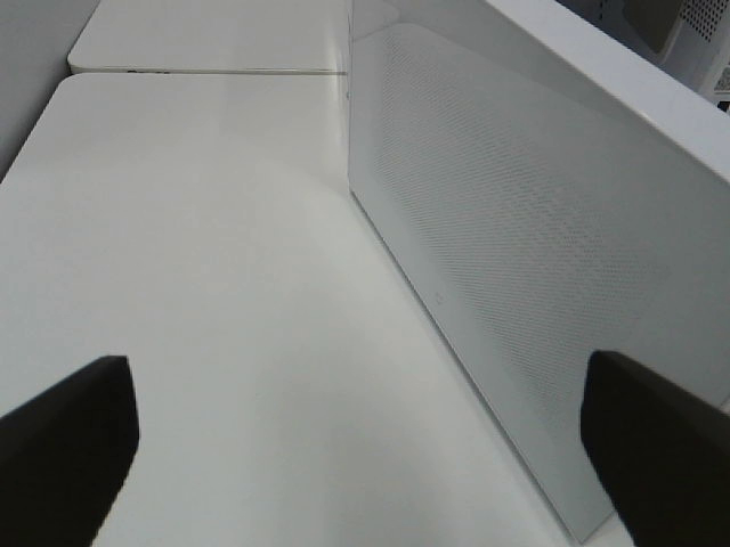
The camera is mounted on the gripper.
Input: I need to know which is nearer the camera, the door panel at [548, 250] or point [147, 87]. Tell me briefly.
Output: Pretty sure it's the door panel at [548, 250].
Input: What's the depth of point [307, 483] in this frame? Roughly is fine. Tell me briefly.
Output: It's 35 cm away.
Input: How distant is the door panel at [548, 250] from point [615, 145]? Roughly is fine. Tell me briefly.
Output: Close to 7 cm.
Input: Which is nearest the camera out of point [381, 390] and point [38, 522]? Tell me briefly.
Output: Point [38, 522] is closer to the camera.
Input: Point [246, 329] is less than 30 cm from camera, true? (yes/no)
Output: No
